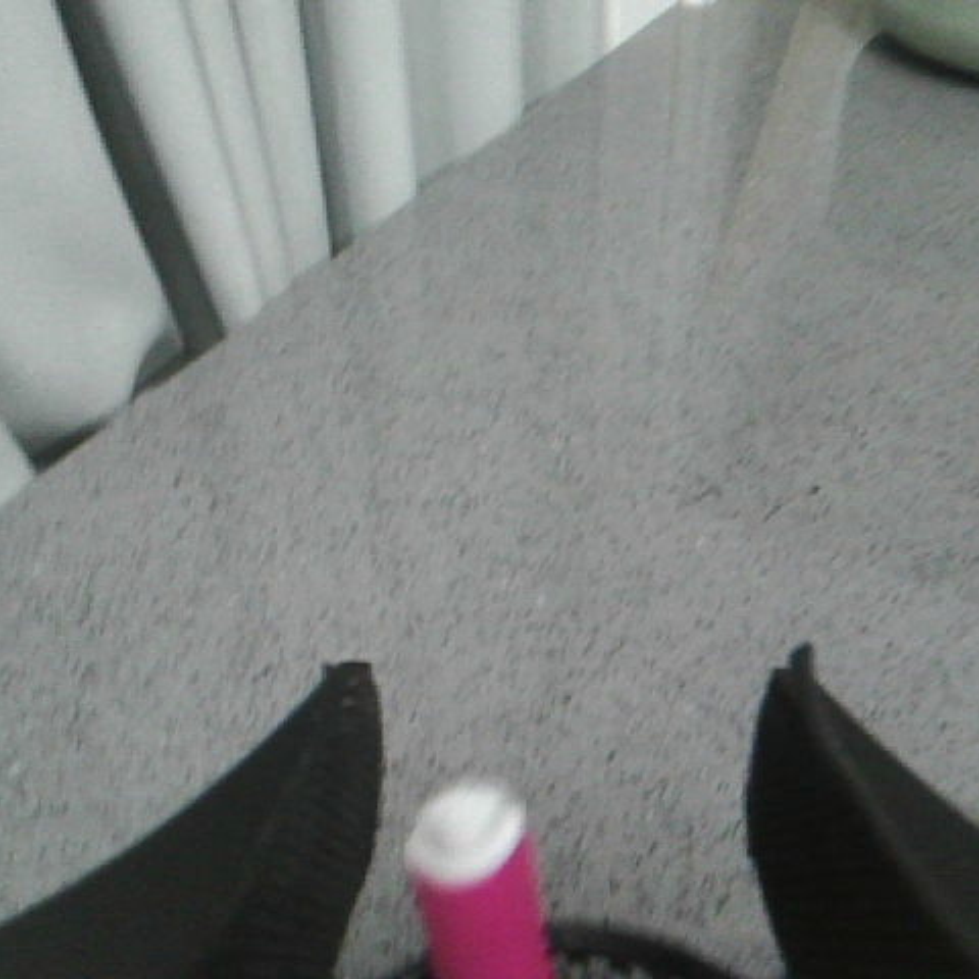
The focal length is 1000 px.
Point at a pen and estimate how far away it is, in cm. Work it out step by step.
Location: (480, 898)
Opposite edges: (414, 891), (540, 874)
Span in the image = sqrt((540 - 414)^2 + (891 - 874)^2) = 127 px
Real span ≈ 1.6 cm
Distance = focal length * real span / span in the image = 1000 * 1.6 / 127 = 12.6 cm
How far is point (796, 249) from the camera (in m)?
0.49
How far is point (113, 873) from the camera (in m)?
0.07
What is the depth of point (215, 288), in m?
0.45
